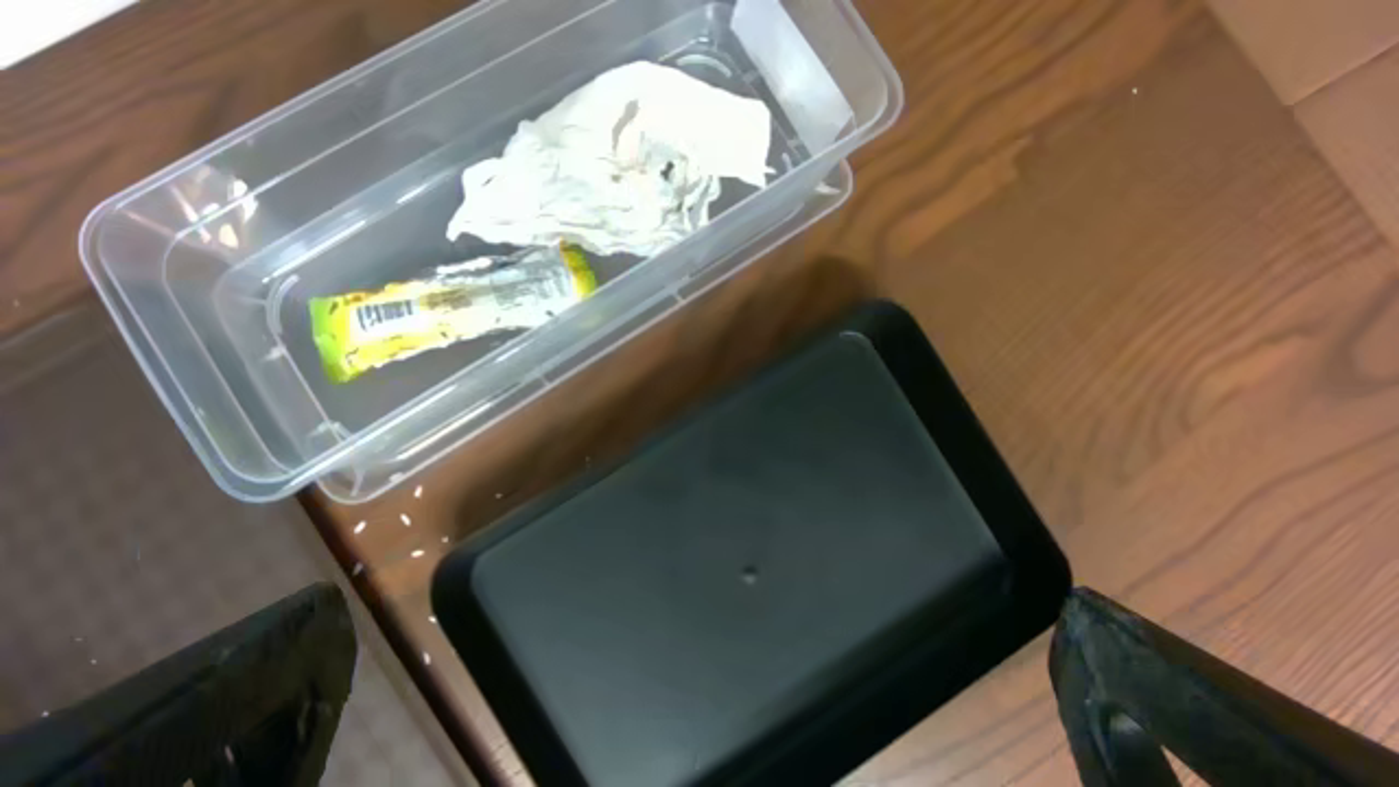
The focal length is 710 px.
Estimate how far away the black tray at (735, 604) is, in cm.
35.4
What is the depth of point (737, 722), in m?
0.36
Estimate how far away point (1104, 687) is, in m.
0.08
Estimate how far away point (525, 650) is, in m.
0.36
